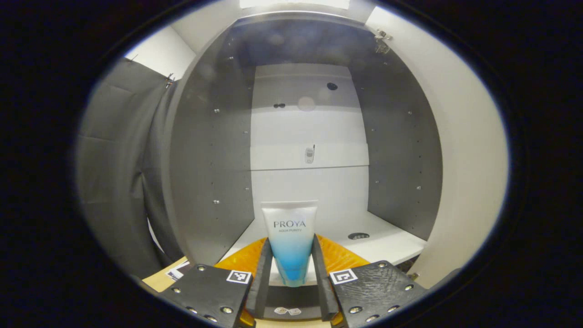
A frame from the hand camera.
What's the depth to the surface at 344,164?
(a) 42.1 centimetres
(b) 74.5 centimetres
a

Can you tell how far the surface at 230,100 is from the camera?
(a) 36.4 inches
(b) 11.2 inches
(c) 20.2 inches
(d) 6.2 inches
b

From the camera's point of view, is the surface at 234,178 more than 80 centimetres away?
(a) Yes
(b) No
b

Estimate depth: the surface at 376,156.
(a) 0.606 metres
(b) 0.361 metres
b

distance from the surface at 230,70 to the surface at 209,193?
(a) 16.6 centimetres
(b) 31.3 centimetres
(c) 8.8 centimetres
b

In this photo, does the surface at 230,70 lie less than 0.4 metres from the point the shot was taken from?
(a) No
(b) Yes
b

